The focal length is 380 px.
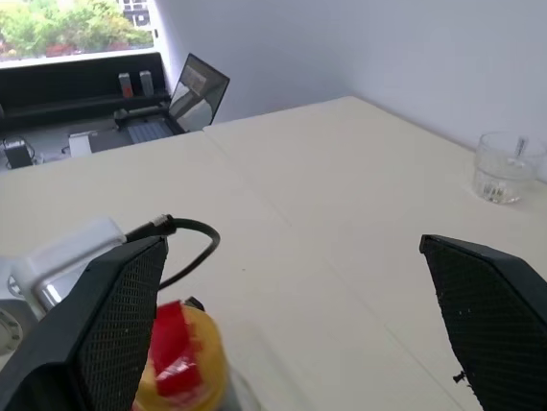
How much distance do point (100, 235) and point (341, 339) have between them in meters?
0.25

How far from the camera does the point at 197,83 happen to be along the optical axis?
106.2 centimetres

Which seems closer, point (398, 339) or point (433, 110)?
point (398, 339)

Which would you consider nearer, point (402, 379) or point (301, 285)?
point (402, 379)

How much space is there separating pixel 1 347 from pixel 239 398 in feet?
0.59

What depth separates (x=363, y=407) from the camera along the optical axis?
0.956ft

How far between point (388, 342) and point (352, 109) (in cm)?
61.2

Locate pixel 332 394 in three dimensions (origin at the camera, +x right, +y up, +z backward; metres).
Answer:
(0.047, -0.152, -0.301)

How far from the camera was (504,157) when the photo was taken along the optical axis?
0.52 meters

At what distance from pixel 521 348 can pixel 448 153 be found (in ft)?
2.17

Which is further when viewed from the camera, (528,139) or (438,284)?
(528,139)

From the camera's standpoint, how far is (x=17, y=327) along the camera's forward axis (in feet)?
0.81

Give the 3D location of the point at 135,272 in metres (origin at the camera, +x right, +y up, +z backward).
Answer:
(-0.030, -0.014, -0.079)

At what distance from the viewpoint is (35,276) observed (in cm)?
15.5

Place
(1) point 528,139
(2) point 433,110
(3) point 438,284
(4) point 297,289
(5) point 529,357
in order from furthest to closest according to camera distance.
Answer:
(2) point 433,110, (1) point 528,139, (4) point 297,289, (3) point 438,284, (5) point 529,357

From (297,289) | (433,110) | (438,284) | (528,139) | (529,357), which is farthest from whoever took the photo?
(433,110)

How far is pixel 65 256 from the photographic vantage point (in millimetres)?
162

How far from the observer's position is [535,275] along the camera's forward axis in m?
0.07

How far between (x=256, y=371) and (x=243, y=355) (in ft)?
0.06

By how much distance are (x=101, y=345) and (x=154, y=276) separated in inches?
1.20

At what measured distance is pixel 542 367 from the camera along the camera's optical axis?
6.3 centimetres

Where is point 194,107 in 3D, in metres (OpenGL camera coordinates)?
(-0.223, 0.276, -1.056)

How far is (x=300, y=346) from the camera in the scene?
34.0 cm
